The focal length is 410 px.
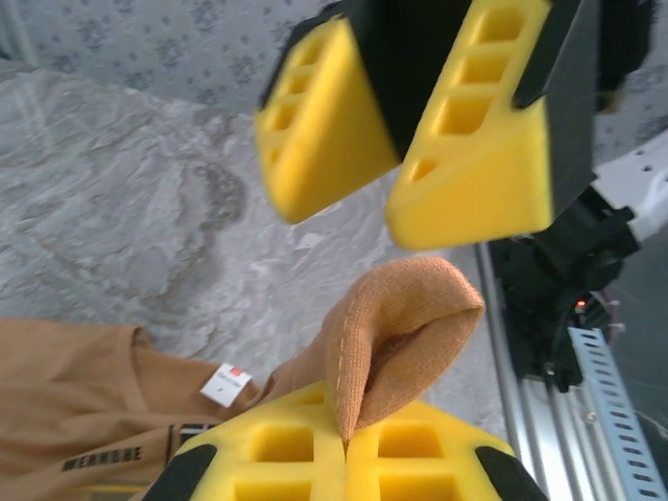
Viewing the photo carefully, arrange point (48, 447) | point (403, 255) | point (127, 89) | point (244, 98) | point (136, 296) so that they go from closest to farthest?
1. point (48, 447)
2. point (136, 296)
3. point (403, 255)
4. point (127, 89)
5. point (244, 98)

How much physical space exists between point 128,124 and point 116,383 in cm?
36.3

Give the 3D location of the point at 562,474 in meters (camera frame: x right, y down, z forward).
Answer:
(0.186, 0.186, 0.337)

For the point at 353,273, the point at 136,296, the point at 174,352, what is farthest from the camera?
the point at 353,273

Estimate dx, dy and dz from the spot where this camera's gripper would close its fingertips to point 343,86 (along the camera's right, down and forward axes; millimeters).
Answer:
(0, -87, 37)

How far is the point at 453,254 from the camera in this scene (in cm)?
49.3

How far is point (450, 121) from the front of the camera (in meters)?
0.093

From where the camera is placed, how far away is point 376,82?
14.2 centimetres

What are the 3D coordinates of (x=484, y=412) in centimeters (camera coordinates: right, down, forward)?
(13.0, 14.4, 36.2)

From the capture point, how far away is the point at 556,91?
81mm

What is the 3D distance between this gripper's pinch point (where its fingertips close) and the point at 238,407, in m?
0.251

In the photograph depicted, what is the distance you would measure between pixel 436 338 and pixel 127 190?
0.468 m

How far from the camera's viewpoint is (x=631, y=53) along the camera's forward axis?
0.363 ft

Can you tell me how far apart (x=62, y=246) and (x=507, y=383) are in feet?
1.460

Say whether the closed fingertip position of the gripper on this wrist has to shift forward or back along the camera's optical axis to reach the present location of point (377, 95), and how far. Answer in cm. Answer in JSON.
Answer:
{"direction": "forward", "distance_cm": 5.1}

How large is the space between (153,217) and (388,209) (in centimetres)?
40.6

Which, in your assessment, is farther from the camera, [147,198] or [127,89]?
[127,89]

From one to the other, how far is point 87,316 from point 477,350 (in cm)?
36.0

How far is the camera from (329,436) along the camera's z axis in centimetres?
6.7

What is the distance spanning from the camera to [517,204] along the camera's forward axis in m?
0.090

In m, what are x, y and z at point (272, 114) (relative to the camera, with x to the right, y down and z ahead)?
(-0.021, -0.043, 0.129)

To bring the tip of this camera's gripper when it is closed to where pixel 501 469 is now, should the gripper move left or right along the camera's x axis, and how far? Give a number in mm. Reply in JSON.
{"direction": "right", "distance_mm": 22}

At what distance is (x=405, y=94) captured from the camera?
156 mm

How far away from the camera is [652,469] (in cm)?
35.7

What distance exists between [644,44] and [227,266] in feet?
1.203

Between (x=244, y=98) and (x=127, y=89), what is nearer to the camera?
(x=127, y=89)

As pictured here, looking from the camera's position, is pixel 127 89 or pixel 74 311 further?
pixel 127 89
